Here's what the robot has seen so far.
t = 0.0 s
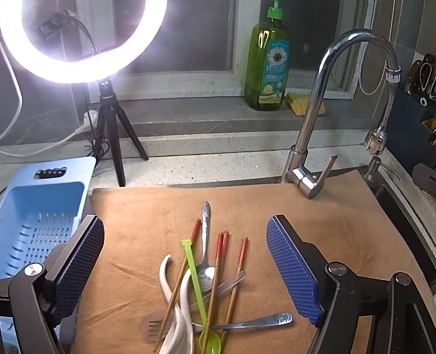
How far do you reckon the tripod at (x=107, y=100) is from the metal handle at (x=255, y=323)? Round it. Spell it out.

Forty-three centimetres.

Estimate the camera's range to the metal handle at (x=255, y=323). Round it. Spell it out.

Twenty-eight centimetres.

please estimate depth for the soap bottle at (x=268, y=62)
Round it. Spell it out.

Fifty centimetres.

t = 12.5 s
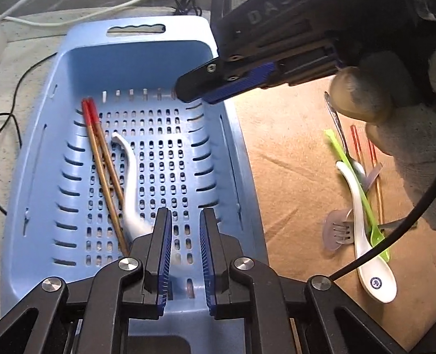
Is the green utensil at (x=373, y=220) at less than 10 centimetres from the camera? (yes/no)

No.

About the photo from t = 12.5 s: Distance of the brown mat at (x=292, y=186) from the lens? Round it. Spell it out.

Twenty-five centimetres.

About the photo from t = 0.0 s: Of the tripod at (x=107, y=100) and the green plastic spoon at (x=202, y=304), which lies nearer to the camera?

The green plastic spoon.

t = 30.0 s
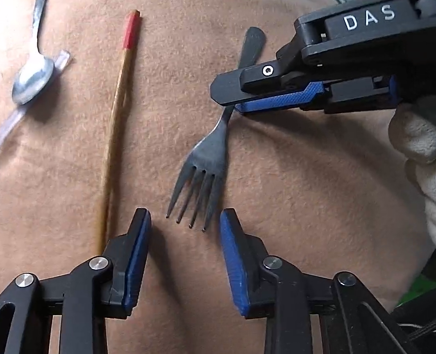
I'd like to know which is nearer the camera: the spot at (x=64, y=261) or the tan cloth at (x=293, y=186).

The spot at (x=64, y=261).

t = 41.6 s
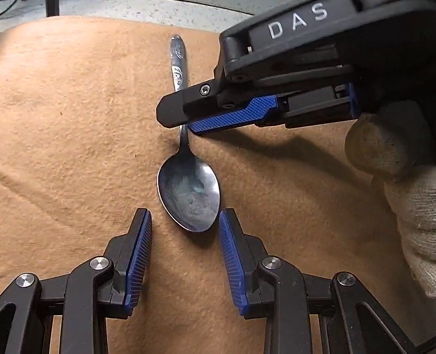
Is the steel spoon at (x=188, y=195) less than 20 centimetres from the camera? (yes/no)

Yes.

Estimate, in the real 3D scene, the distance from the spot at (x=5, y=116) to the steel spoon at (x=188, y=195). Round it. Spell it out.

Thirteen centimetres.

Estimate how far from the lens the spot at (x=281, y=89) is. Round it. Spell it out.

Ten centimetres.

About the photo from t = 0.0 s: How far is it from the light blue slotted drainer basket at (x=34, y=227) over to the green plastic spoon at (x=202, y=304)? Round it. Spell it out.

Thirty-four centimetres.

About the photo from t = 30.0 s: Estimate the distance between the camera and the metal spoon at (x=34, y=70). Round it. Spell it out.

Twelve centimetres.

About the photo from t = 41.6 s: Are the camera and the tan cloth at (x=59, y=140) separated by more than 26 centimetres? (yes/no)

No.

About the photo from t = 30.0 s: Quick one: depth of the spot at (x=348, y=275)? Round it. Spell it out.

Eight centimetres.

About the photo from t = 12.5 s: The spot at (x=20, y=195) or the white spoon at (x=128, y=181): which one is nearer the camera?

The spot at (x=20, y=195).

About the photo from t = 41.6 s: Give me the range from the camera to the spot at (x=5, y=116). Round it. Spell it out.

Eleven centimetres.

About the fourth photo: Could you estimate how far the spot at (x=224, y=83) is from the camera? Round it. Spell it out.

Ten centimetres.

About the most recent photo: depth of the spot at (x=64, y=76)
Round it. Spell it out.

Fourteen centimetres.

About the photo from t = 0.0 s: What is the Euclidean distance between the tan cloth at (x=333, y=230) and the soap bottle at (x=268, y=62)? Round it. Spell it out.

Thirty-seven centimetres.

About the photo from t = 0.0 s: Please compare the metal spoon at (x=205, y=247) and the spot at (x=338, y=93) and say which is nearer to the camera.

The metal spoon at (x=205, y=247).

